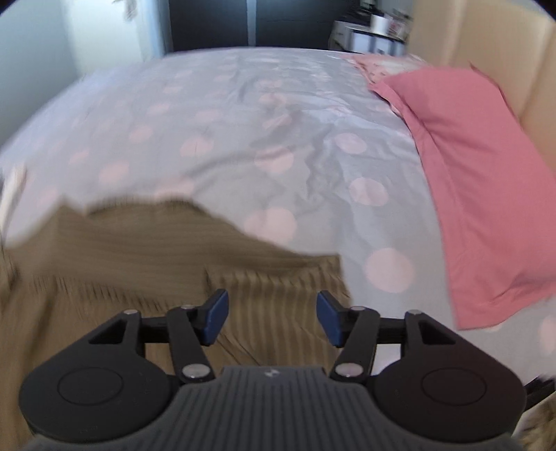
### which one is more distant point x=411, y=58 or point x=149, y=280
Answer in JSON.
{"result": "point x=411, y=58"}

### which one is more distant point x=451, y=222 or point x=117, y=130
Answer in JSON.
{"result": "point x=117, y=130"}

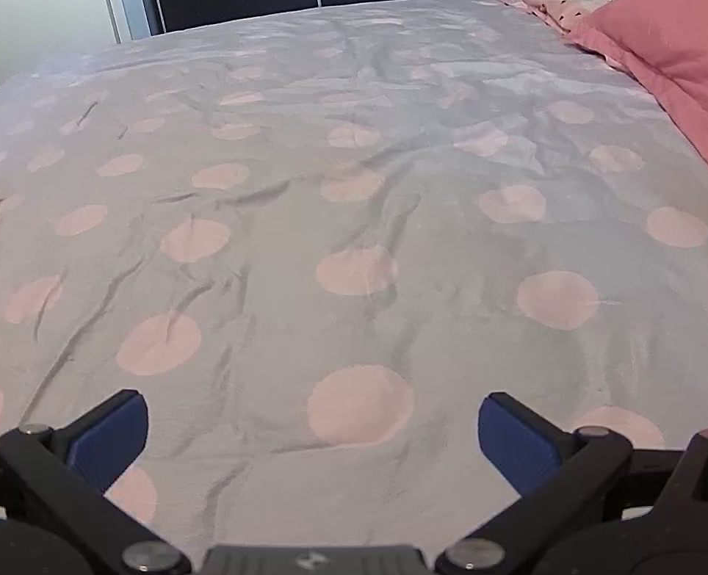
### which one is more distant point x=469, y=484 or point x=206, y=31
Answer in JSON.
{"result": "point x=206, y=31"}

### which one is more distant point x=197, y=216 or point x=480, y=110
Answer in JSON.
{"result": "point x=480, y=110"}

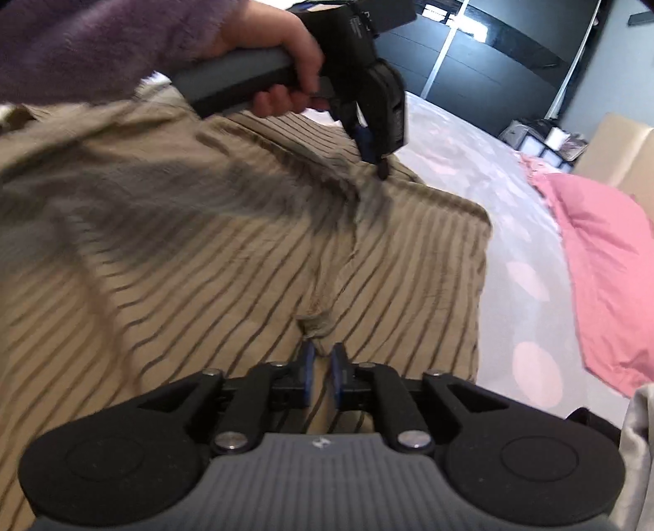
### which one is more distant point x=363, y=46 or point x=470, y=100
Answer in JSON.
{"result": "point x=470, y=100"}

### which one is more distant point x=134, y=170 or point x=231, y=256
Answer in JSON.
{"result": "point x=134, y=170"}

